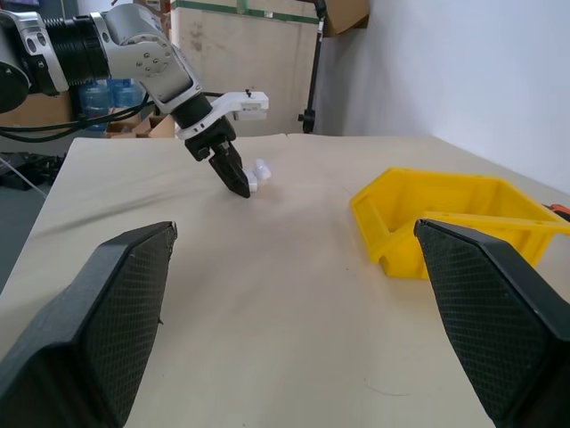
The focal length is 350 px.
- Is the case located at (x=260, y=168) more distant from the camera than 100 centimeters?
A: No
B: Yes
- A
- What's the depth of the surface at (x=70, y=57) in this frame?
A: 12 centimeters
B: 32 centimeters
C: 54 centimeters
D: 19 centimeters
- B
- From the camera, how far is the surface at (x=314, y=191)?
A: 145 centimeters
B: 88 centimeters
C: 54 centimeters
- C
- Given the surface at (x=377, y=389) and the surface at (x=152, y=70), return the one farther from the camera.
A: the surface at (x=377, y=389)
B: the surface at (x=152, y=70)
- B
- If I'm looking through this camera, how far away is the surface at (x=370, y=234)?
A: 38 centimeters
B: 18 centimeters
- A
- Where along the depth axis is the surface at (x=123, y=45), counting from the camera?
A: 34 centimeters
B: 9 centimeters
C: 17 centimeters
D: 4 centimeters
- A
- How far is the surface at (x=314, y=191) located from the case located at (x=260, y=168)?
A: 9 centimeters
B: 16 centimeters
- A
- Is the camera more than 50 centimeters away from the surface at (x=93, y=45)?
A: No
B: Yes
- A
